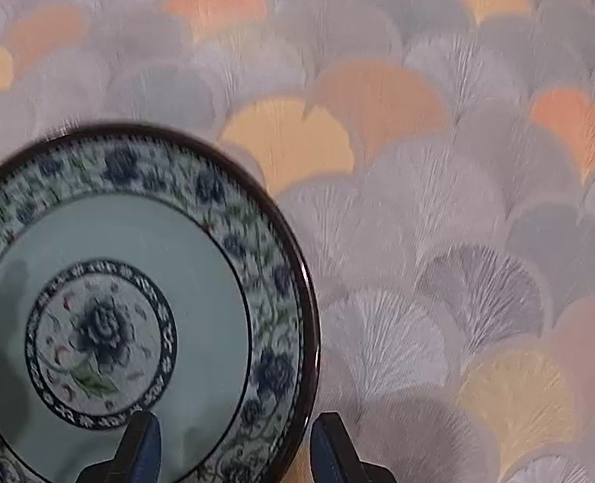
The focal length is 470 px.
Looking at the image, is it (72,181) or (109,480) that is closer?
(109,480)

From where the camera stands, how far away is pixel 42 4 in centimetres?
22.9

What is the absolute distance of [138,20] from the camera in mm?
219

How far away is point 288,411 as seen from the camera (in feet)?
0.482

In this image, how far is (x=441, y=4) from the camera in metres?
0.212

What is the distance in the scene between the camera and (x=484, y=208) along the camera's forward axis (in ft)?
0.603

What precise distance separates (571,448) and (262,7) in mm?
244

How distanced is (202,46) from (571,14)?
0.205 metres

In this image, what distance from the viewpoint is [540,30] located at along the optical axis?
207 millimetres

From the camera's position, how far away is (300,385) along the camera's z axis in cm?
14.8

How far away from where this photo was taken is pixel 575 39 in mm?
205

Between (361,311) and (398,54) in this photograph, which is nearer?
(361,311)

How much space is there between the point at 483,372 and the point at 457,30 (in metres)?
0.159

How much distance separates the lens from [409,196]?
187mm

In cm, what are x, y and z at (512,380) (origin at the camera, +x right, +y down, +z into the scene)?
(8.6, 5.1, 16.5)

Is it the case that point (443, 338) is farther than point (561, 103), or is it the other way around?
point (561, 103)

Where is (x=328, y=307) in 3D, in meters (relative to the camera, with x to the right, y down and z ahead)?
(0.012, 0.025, 0.177)

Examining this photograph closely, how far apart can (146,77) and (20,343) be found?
13.6 cm

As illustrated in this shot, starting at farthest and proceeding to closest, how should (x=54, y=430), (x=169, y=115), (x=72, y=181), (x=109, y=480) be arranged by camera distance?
(x=169, y=115)
(x=72, y=181)
(x=54, y=430)
(x=109, y=480)

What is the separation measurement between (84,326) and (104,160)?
0.067 meters

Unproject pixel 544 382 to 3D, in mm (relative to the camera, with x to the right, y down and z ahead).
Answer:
(101, 52, 164)

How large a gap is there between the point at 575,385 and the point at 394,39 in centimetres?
17.1

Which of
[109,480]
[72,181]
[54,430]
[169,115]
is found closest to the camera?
[109,480]
